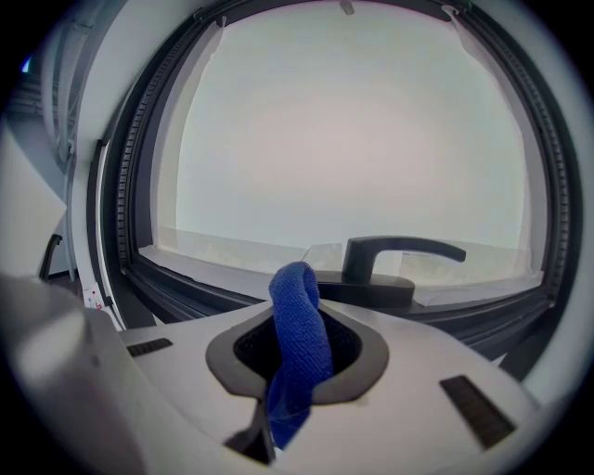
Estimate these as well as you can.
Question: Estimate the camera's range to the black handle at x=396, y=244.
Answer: 108 millimeters

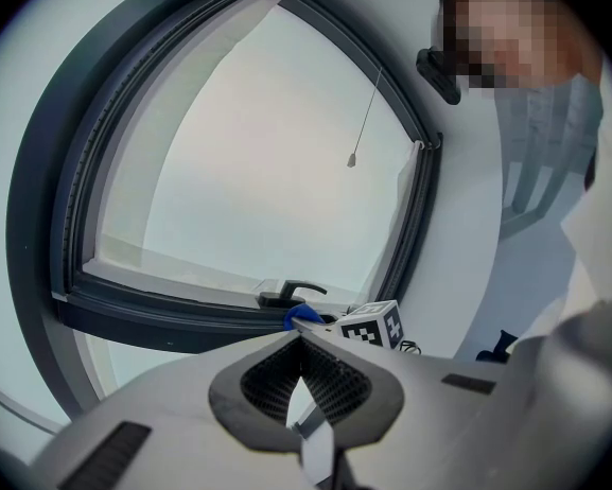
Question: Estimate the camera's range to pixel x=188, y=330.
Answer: 194 millimeters

